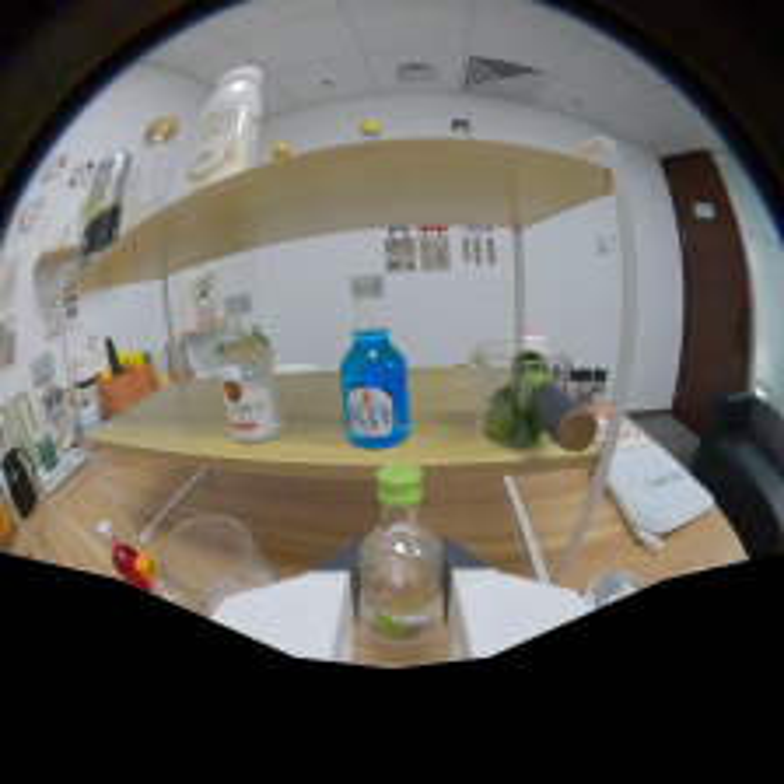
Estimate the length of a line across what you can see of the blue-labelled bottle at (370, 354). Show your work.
True span ~ 9.5 cm
Edge pixels: (364, 277), (379, 444)
Span in the image = sqrt((379 - 364)**2 + (444 - 277)**2) = 168 px
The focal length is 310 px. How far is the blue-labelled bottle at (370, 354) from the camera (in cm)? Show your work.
Distance = focal length * true span / span in the image = 310 * 9.5 / 168 = 17.5 cm
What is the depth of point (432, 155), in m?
0.111
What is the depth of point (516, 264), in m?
0.293
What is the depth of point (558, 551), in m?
0.254
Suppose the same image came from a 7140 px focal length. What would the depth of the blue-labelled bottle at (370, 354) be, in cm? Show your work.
Distance = focal length * true span / span in the image = 7140 * 9.5 / 168 = 403.8 cm
